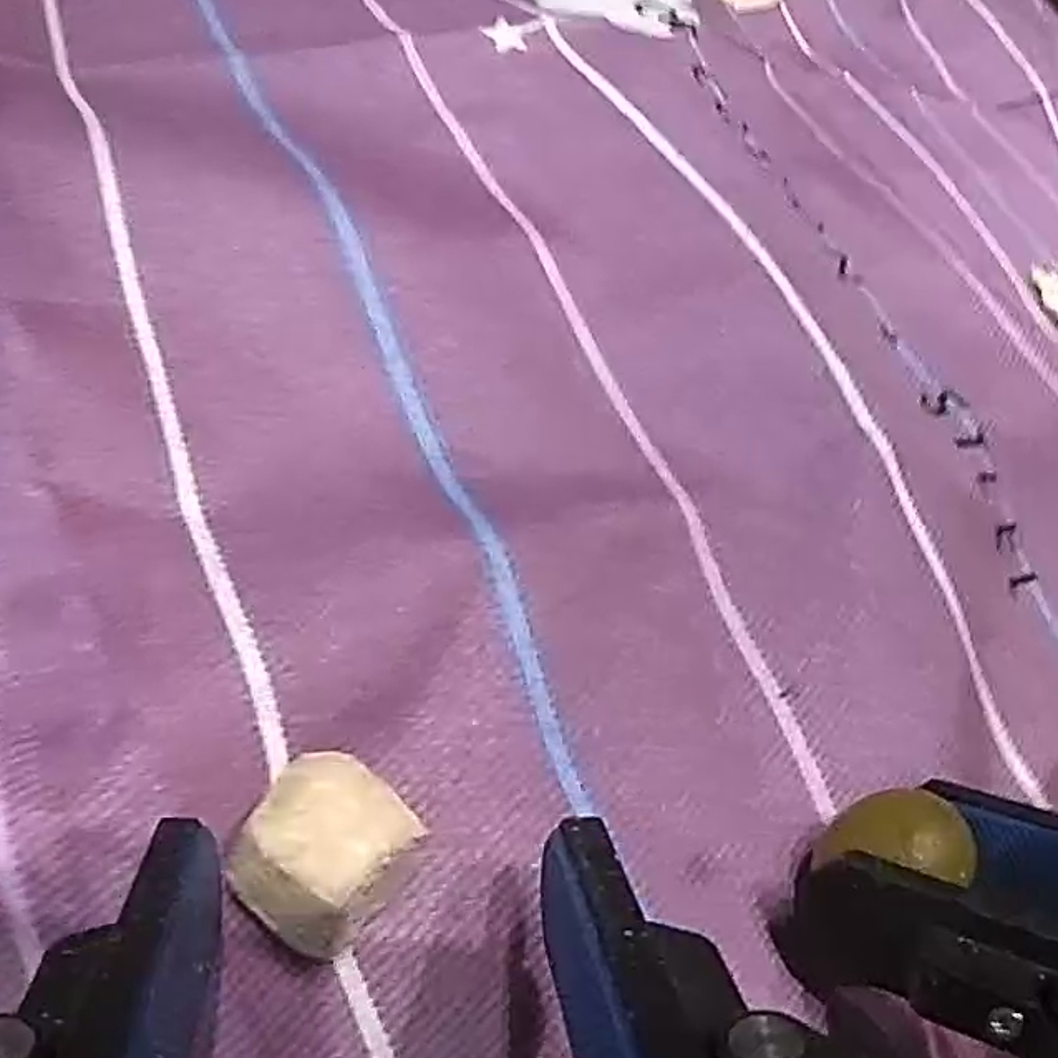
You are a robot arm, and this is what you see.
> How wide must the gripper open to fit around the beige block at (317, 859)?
I'd estimate 0.020 m.
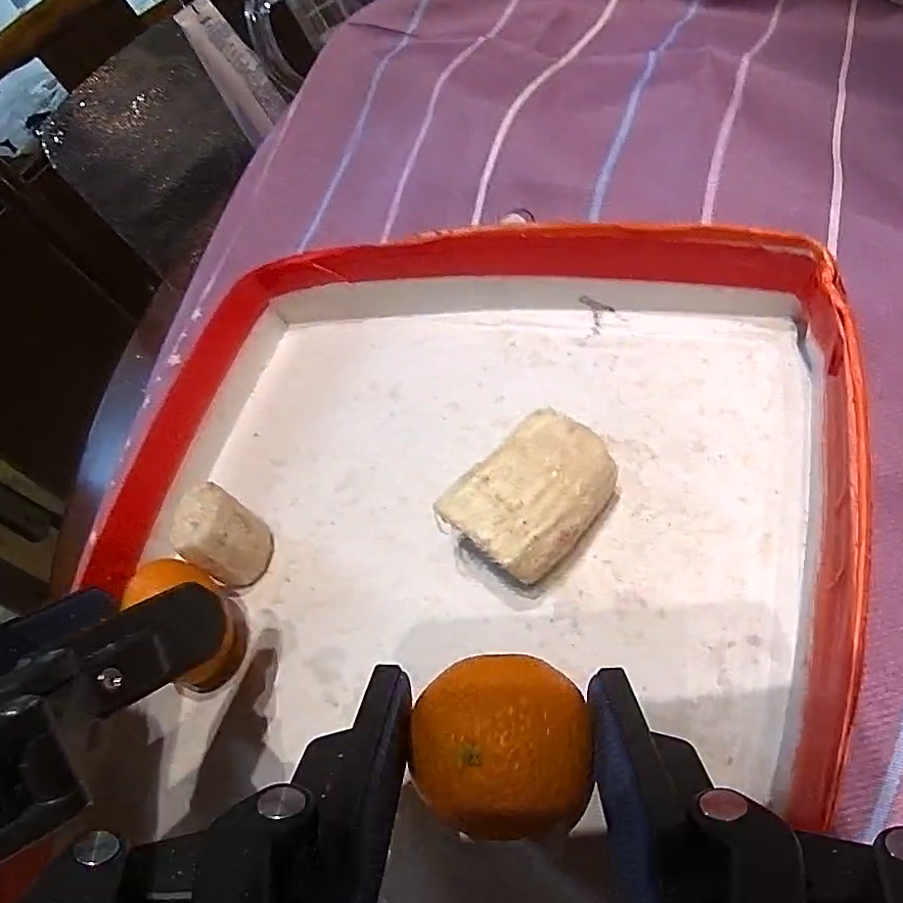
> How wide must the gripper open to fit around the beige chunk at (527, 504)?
I'd estimate 0.036 m.
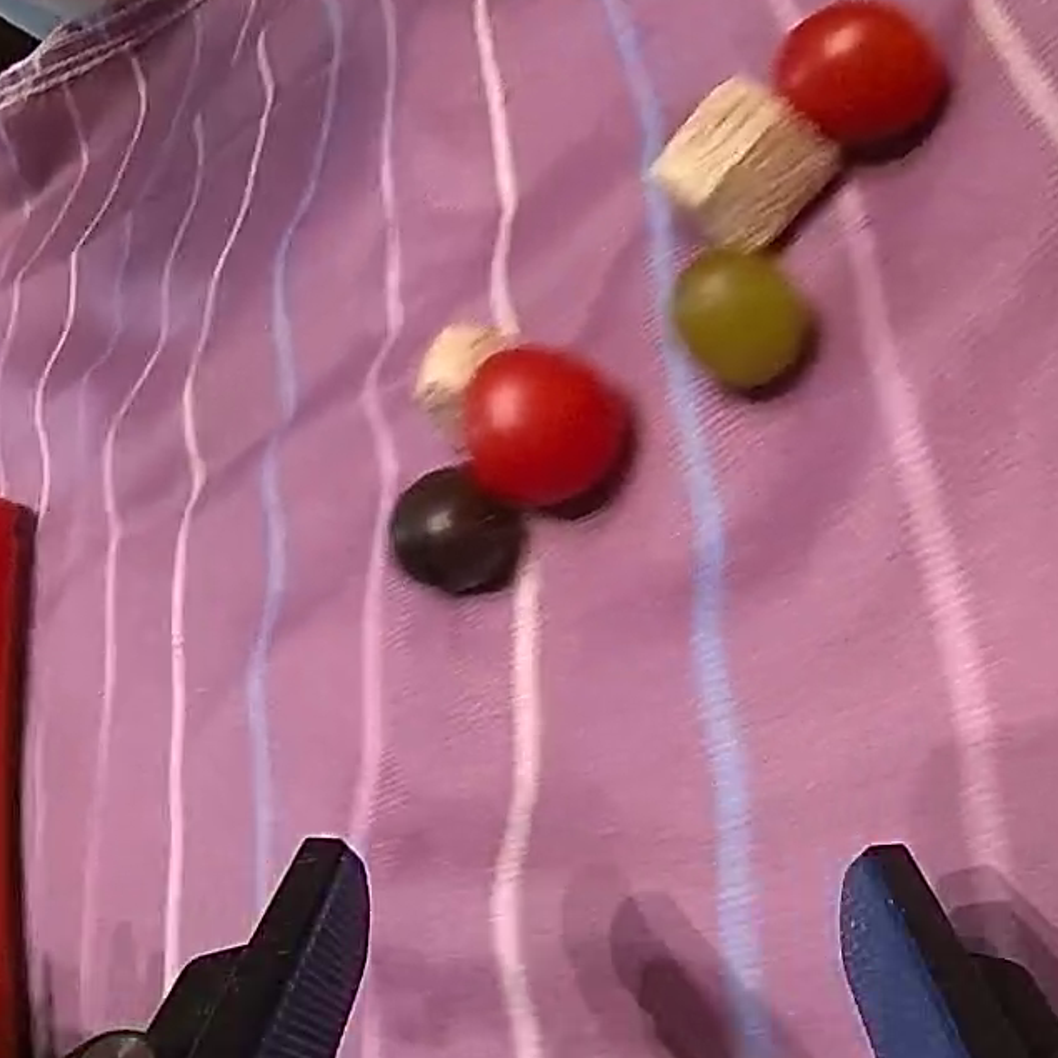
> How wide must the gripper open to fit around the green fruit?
I'd estimate 0.022 m.
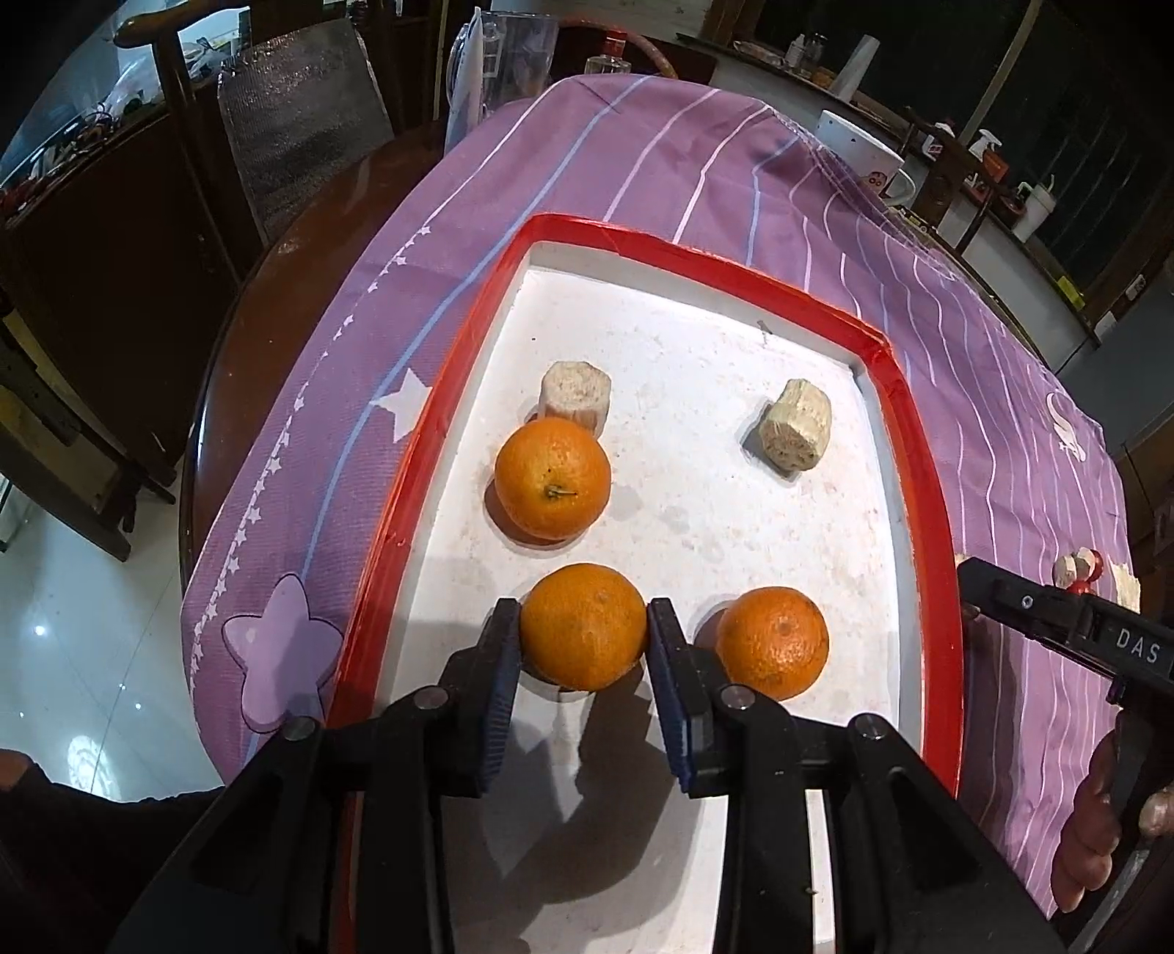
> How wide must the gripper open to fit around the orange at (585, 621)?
I'd estimate 0.031 m.
